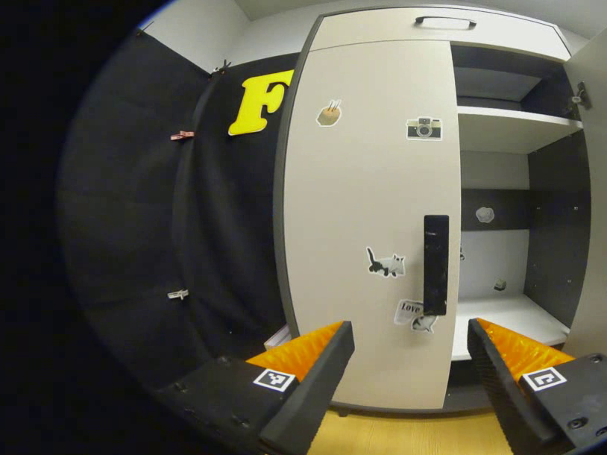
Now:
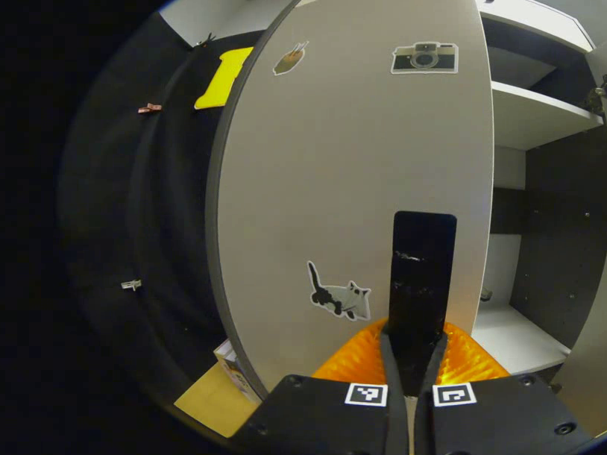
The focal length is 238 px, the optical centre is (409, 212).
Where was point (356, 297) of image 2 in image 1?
[399, 270]
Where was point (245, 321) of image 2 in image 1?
[327, 293]
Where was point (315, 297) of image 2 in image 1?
[375, 271]
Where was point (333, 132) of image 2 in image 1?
[378, 178]
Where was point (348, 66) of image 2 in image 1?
[380, 134]
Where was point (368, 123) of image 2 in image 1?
[397, 172]
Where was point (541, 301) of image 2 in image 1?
[546, 285]
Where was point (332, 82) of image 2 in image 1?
[372, 146]
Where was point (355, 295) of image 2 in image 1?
[398, 268]
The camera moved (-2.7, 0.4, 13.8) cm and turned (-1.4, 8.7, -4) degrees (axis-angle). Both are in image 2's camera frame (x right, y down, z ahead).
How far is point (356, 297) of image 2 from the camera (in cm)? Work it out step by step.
Same point in image 1: (399, 270)
Lens distortion: too large to triangulate
Depth ≈ 16.6 cm
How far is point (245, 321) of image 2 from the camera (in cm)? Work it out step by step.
Same point in image 1: (327, 293)
Lens distortion: too large to triangulate
Depth ≈ 15.7 cm
